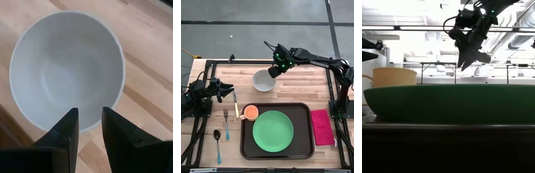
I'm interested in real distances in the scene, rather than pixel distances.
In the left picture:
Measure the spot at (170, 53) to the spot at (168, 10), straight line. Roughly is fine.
The direct distance between the spot at (170, 53) and the spot at (168, 10) works out to 65mm.
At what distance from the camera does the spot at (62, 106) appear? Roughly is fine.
The spot at (62, 106) sits 278mm from the camera.
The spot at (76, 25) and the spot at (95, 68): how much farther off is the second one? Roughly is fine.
Compared with the spot at (76, 25), the spot at (95, 68) is farther from the lens by 34mm.
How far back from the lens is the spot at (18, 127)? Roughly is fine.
From the viewpoint of this photo, the spot at (18, 127) is 300mm away.
